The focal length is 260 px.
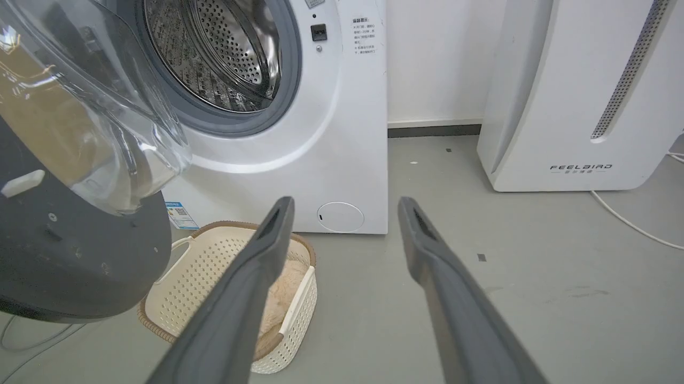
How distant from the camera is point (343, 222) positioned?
641 mm

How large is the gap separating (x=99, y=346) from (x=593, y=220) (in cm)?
120.9

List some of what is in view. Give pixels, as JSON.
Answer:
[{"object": "door", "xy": [80, 255]}, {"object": "cream perforated basket", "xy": [214, 272]}]

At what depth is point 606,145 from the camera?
58.0cm

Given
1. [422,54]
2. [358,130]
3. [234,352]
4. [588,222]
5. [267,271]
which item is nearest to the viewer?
[234,352]

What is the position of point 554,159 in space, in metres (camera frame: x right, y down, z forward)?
(0.526, -0.072, 0.631)

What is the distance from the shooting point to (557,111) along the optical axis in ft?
1.790

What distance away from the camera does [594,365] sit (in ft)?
1.373

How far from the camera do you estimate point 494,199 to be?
2.414ft

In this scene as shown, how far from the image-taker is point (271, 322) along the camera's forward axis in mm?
422

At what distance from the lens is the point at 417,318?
524 millimetres

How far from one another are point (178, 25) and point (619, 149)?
110.2cm

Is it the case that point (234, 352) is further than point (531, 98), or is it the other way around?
point (531, 98)

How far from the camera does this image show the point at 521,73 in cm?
55.4

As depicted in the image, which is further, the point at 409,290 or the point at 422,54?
the point at 422,54

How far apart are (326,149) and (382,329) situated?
14.69 inches

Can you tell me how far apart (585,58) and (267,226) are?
662 mm

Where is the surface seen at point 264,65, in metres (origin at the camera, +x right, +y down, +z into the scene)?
(-0.234, -0.379, 0.802)
